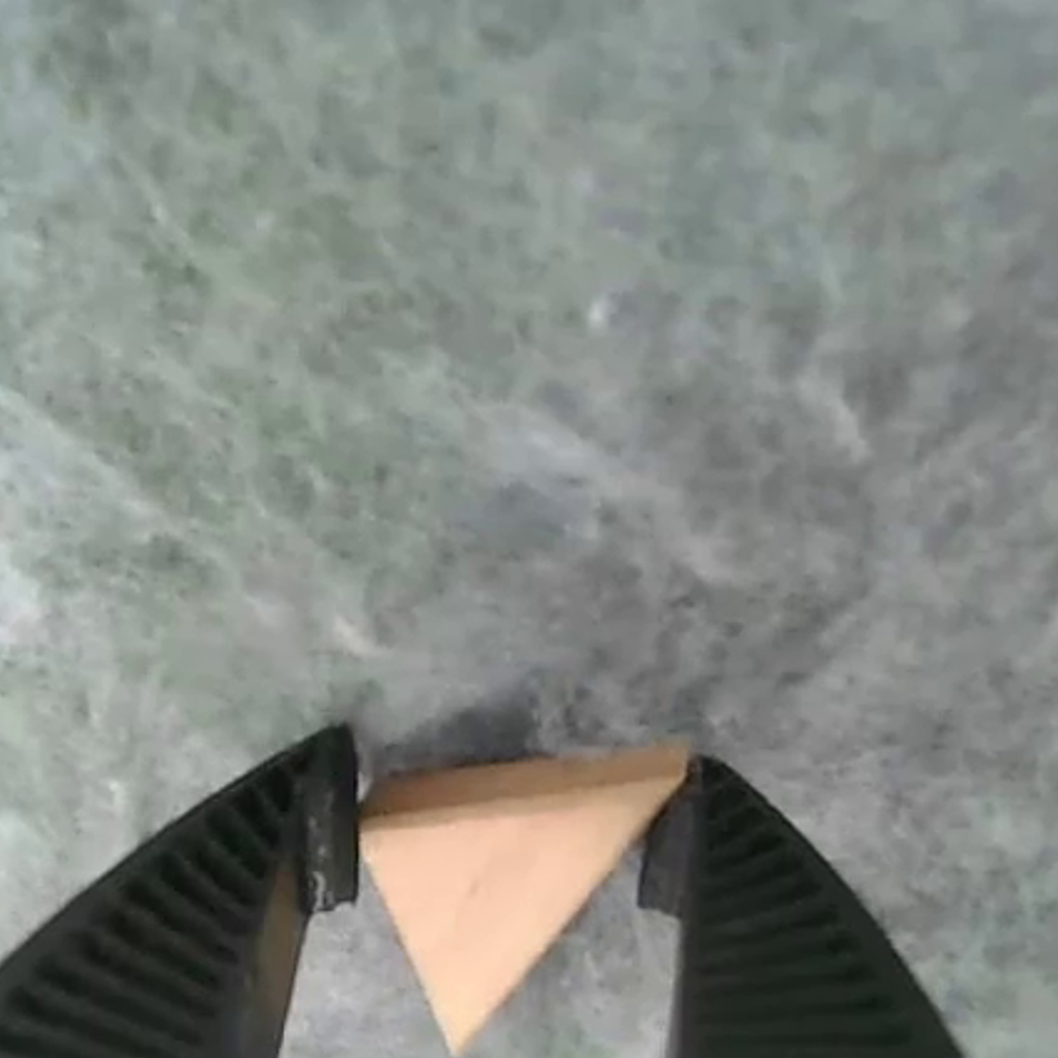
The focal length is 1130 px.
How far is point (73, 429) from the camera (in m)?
0.115
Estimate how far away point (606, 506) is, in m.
0.110
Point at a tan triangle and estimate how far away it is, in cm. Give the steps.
Location: (499, 882)
Opposite edges: (419, 774), (580, 908)
Size in pixels = √((580 - 419)² + (908 - 774)²) = 209 px
Physical size ≈ 2.2 cm
Depth = focal length · physical size / size in pixels = 1130 · 2.2 / 209 = 11.9 cm
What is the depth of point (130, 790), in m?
0.131
